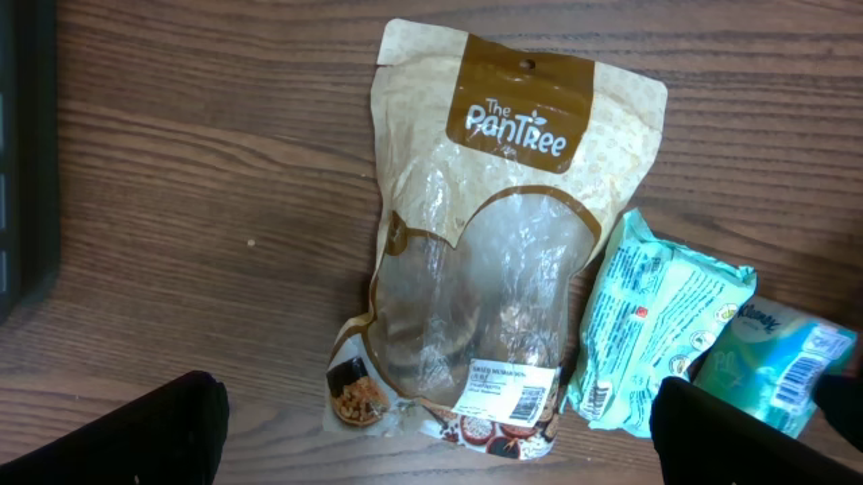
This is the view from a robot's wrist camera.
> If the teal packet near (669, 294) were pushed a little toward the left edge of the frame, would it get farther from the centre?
no
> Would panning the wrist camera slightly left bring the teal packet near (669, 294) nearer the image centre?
no
